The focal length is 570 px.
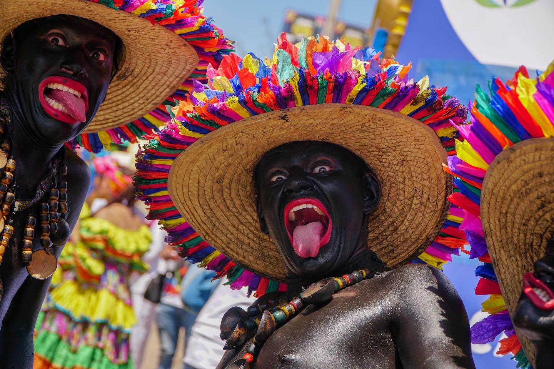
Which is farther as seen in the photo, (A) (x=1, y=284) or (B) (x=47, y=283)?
(B) (x=47, y=283)

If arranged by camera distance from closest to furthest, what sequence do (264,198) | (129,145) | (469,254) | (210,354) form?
1. (469,254)
2. (264,198)
3. (210,354)
4. (129,145)

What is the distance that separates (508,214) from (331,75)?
723 millimetres

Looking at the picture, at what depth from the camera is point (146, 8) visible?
222cm

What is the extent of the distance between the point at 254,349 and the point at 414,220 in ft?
2.85

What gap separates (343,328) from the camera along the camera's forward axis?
189cm

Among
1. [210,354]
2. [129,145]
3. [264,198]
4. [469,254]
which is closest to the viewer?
[469,254]

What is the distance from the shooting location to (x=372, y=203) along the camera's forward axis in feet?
7.89

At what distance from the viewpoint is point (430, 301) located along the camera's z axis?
1.83m

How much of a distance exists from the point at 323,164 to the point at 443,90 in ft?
1.81

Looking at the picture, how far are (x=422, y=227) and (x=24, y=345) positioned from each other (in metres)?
1.77

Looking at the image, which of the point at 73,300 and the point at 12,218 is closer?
the point at 12,218

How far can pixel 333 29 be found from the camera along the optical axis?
49.4 feet

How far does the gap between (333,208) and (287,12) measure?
101 feet

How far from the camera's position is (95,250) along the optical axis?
5602mm

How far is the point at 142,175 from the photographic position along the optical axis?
2.47 metres

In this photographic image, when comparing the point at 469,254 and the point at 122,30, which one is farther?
the point at 122,30

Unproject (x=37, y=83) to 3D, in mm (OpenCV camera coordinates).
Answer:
(-940, -397, 2248)

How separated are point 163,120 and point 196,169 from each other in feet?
1.98

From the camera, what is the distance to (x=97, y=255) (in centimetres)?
560

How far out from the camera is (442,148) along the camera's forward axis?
7.17ft

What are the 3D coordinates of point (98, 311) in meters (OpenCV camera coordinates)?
(-1.61, 1.15, 5.20)

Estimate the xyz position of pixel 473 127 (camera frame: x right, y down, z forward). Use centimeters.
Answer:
(57, -17, 167)
